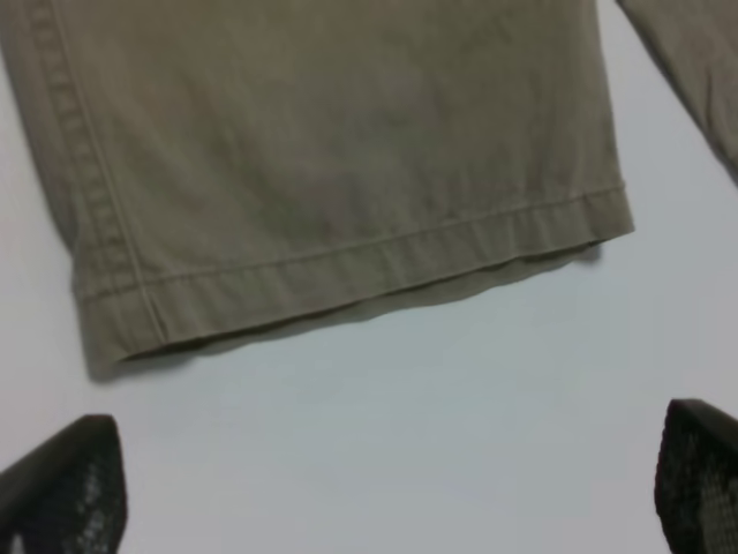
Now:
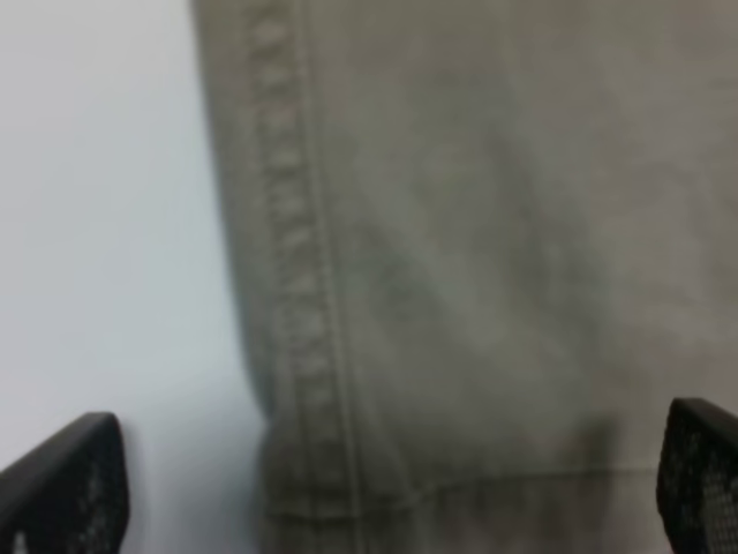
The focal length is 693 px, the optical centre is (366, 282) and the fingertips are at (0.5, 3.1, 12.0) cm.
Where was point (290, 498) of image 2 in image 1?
[97, 276]
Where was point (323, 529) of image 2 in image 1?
[122, 293]
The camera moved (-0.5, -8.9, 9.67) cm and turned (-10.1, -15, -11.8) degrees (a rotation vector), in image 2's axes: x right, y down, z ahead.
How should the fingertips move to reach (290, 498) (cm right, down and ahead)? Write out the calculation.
In image 1: (97, 276)
Lens distortion: small
With the camera's turn undone = (97, 276) rotated by (10.1, 15, 11.8) degrees = (305, 122)
Parallax in y = 122 - 498 = -376 px
Pixels from centre = 122 - 282 = -160 px
Depth = (focal length * move down - pixels from centre * move ahead) / parallax = (693 * (-8.9) - (-160) * 9.67) / (-376) = (-6167.7 - (-1547.2)) / (-376) = -4620.5 / (-376) = 12.3 cm
Right of the camera = (x - centre x) * depth / focal length = (290 - 366) * 12.3 / 693 = -1.3 cm
Down from the camera = (y - centre y) * depth / focal length = (498 - 282) * 12.3 / 693 = 3.8 cm
From the fingertips = (right, down, depth) - fingertips = (-1.3, 3.8, 12.3) - (0.5, 3.1, 12.0) = (-1.8, 0.7, 0.3) cm
Between the fingers? yes
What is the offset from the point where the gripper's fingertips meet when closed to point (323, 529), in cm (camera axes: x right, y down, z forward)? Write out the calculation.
In image 1: (122, 293)
Lens distortion: small
With the camera's turn undone = (122, 293) rotated by (10.1, 15, 11.8) degrees = (325, 142)
Parallax in y = 142 - 529 = -387 px
Pixels from centre = 142 - 282 = -140 px
Depth = (focal length * move down - pixels from centre * move ahead) / parallax = (693 * (-8.9) - (-140) * 9.67) / (-387) = (-6167.7 - (-1353.8)) / (-387) = -4813.9 / (-387) = 12.4 cm
Right of the camera = (x - centre x) * depth / focal length = (323 - 366) * 12.4 / 693 = -0.8 cm
Down from the camera = (y - centre y) * depth / focal length = (529 - 282) * 12.4 / 693 = 4.4 cm
From the fingertips = (right, down, depth) - fingertips = (-0.8, 4.4, 12.4) - (0.5, 3.1, 12.0) = (-1.3, 1.3, 0.4) cm
Between the fingers? maybe
